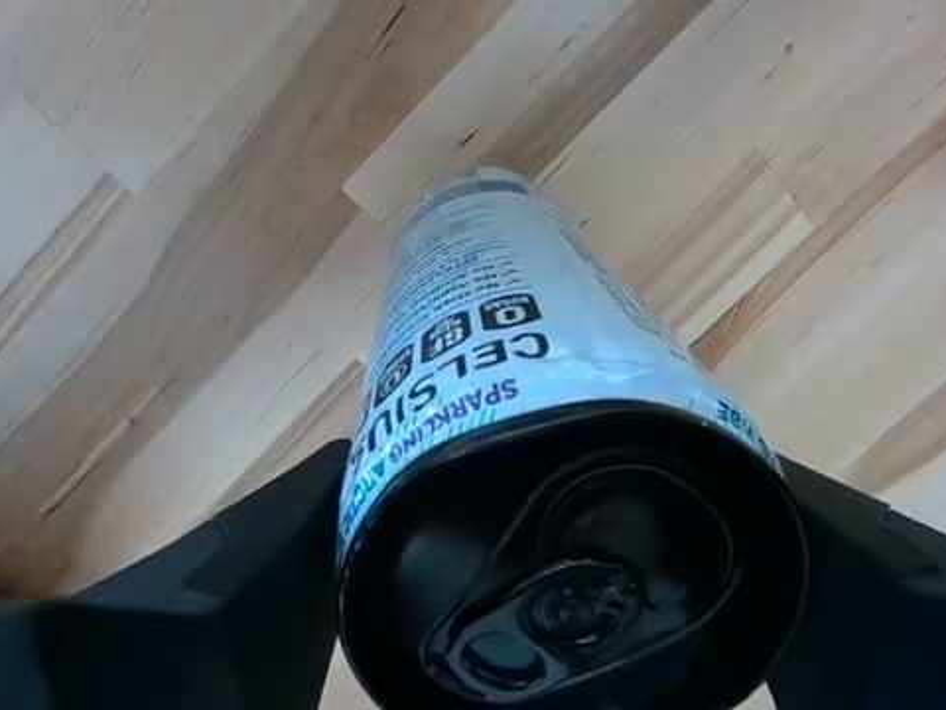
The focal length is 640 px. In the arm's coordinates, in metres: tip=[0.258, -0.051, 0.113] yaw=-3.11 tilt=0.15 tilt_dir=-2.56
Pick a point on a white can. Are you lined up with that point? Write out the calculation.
White can: at (505, 375)
Where the gripper would land: (528, 471)
Error right in the image ≈ -0.010 m
Error up in the image ≈ 0.026 m
Image right, in the arm's axes = (cos(yaw), sin(yaw)) = (cos(-3.11), sin(-3.11)) = (-1.000, -0.032)
Image up, in the arm's axes = (-sin(yaw), cos(yaw)) = (0.032, -1.000)
Move = error right × image right + error up × image up = -0.010 × (-1.000, -0.032) + 0.026 × (0.032, -1.000) = (0.011, -0.026) m
Goal = tip + move = (0.258, -0.051) + (0.011, -0.026) = (0.269, -0.077) m
Length of the move = √(0.011² + (-0.026)²) = 0.028 m
Lined up (within 0.02 m)? 0.028 ≥ 0.02, so no
